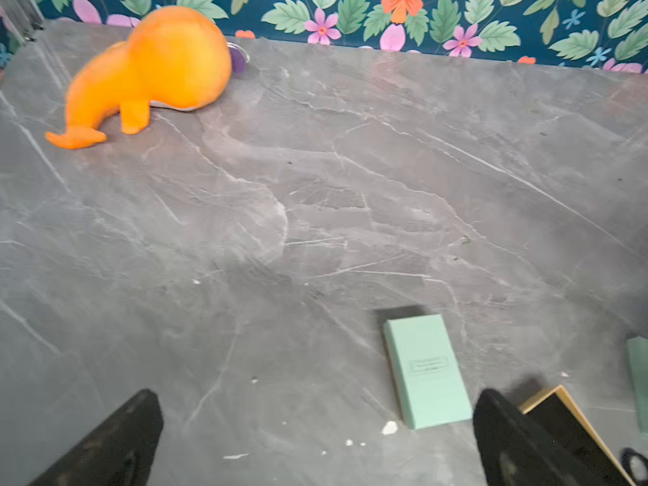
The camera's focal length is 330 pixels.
Jaw opening for the mint-green box at (427, 375) in cm? Roughly is fine. Don't use digits.
five centimetres
